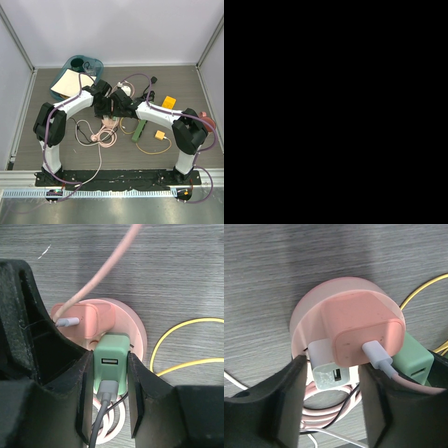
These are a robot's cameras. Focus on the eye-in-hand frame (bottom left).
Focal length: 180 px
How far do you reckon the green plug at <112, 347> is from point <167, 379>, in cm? 10.9 cm
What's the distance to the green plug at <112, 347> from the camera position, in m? 0.135 m
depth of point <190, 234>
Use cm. 17.2 cm
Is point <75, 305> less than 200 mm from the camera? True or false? true
